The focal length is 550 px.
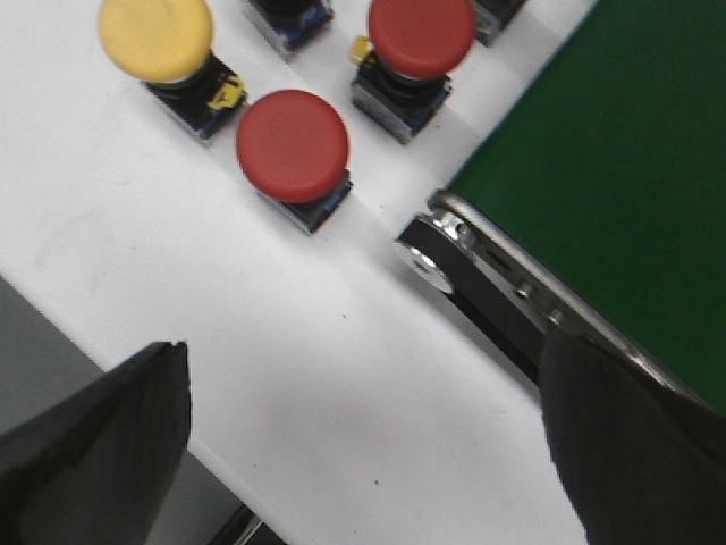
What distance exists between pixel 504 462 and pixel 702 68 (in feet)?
0.58

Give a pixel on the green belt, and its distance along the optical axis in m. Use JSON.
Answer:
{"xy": [618, 170], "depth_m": 0.197}

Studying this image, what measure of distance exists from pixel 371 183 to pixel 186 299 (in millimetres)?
99

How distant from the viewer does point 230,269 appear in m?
0.25

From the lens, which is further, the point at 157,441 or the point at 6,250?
the point at 6,250

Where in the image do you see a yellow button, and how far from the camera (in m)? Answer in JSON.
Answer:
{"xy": [154, 38], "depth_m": 0.187}

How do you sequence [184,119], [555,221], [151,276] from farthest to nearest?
[151,276], [184,119], [555,221]

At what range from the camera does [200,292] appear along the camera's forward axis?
0.819 feet

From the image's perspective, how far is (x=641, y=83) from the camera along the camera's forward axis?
20.3 cm

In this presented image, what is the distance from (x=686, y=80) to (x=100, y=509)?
22.1 centimetres

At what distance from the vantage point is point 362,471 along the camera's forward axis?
24.5 centimetres

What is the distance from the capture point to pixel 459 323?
257mm

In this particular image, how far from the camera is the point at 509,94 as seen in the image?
0.883 ft

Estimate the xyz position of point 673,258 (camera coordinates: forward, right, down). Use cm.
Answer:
(19.4, 10.7, 0.4)

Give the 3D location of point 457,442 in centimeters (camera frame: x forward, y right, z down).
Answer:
(25.0, 4.2, 8.7)

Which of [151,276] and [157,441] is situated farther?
[151,276]

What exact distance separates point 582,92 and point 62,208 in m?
0.22

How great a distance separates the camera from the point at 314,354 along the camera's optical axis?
0.25 meters

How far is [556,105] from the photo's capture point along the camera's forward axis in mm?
199
